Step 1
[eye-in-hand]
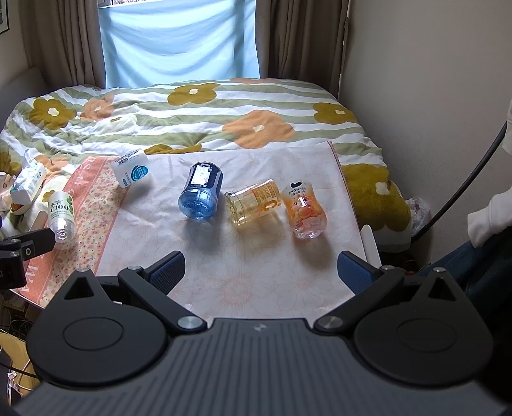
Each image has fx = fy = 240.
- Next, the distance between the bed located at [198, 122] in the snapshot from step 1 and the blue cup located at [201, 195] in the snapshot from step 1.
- approx. 68.2 cm
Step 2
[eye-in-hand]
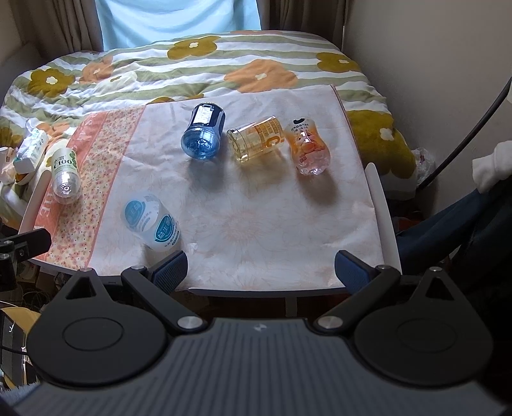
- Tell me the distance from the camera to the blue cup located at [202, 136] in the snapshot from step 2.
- approx. 36.0 cm
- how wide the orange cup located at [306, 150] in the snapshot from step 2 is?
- approx. 5.2 cm
